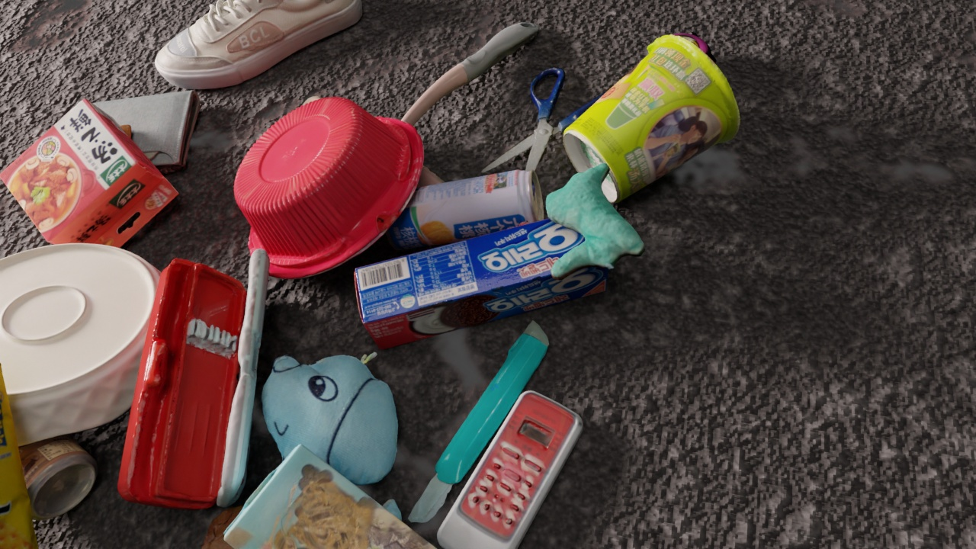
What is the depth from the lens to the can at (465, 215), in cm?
61.4
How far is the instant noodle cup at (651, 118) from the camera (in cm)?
62.1
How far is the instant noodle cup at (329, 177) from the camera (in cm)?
62.5
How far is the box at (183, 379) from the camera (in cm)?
54.9
